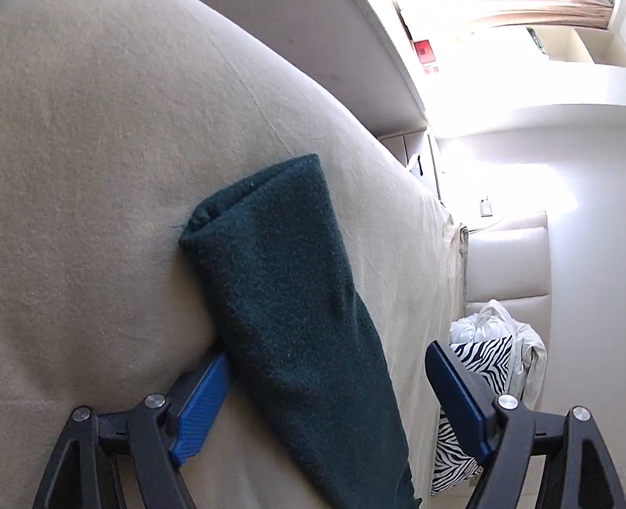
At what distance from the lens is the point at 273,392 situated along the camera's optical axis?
110 mm

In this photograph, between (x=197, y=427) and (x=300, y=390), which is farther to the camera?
(x=300, y=390)

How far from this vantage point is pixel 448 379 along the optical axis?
8.6cm

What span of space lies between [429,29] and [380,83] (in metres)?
1.108

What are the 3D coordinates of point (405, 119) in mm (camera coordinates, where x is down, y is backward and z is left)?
(-775, -1462, -518)

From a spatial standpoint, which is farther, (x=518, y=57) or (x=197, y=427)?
(x=518, y=57)

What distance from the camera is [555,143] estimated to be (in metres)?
1.461

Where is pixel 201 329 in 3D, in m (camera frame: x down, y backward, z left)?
(0.028, -0.101, 0.042)

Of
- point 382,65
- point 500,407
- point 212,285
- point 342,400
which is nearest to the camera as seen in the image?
point 500,407

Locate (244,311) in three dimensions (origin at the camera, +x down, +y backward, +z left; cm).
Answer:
(2.1, -10.5, 2.6)

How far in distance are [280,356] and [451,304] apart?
2.760 ft

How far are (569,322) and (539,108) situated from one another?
1500 mm

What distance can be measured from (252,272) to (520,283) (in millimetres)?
1921

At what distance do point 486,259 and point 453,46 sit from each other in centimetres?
160.3

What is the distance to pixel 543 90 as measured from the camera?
1.226 m

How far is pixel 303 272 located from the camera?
134mm

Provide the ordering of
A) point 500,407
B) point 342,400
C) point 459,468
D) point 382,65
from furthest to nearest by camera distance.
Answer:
point 382,65, point 459,468, point 342,400, point 500,407

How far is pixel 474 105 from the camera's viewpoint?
156.0cm

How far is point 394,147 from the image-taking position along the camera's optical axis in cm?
164.1

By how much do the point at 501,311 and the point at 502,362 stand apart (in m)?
0.417

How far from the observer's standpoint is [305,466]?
0.397 ft

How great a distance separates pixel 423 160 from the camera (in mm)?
1565

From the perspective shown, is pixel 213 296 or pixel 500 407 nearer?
pixel 500 407
